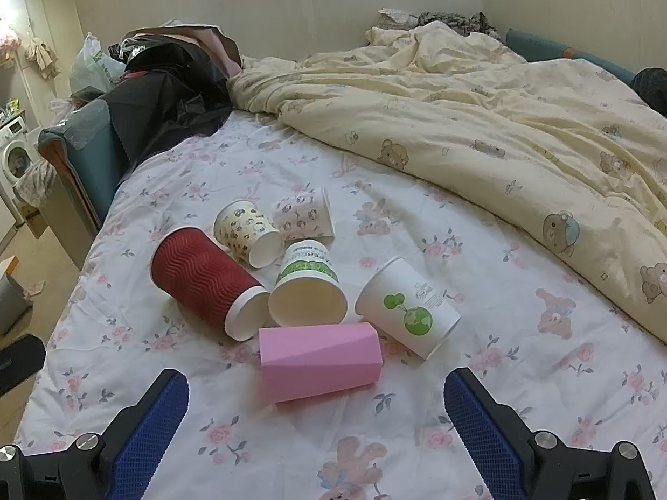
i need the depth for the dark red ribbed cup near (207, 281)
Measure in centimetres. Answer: The depth is 31.4 centimetres.
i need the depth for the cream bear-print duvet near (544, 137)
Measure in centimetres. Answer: The depth is 44.4 centimetres.
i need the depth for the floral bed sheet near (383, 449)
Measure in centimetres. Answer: The depth is 23.5 centimetres.
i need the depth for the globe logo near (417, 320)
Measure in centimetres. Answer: The depth is 26.8 centimetres.
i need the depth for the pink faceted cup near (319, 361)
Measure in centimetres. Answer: The depth is 24.8 centimetres.
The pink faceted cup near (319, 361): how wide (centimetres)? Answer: Just about 5.7 centimetres.
